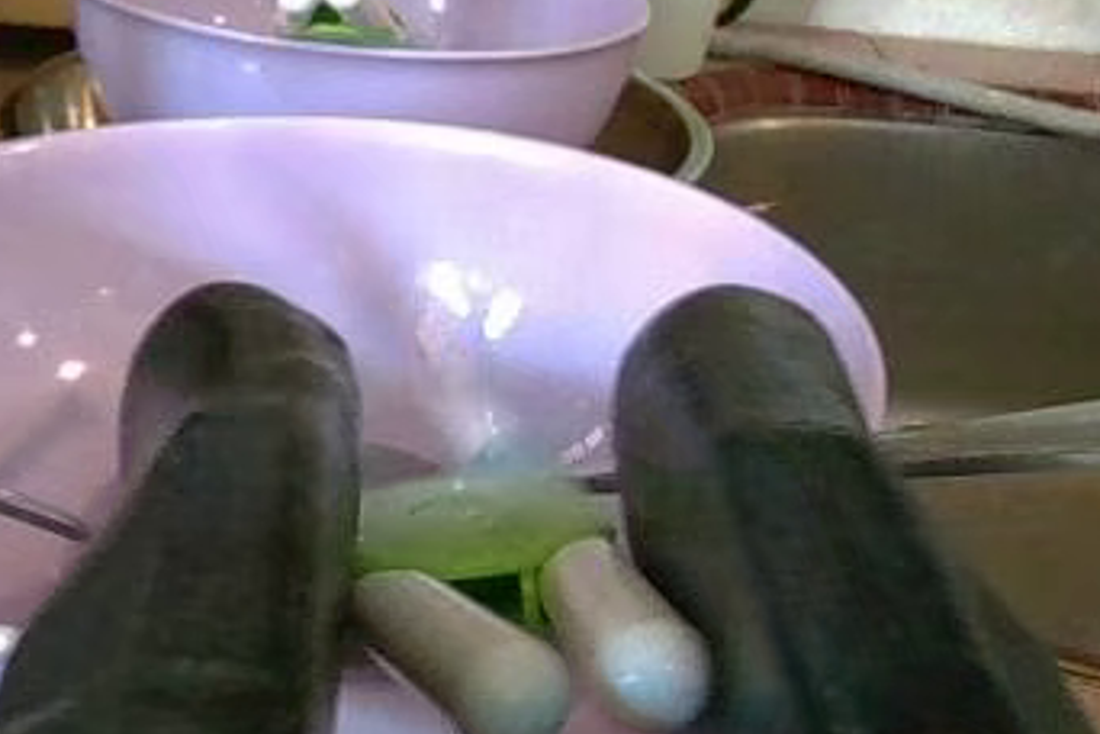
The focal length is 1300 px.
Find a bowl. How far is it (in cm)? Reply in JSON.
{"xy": [564, 11], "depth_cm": 35.1}
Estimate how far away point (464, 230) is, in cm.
22.5
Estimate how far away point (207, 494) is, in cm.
7.1
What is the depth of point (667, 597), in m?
0.08
